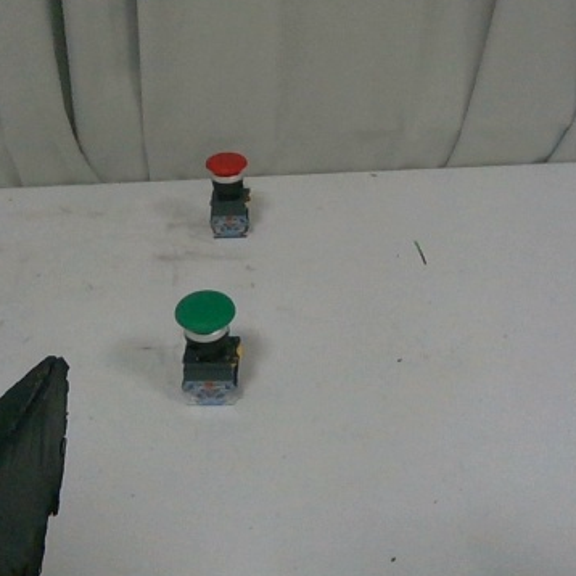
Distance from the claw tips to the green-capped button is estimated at 0.31 meters.
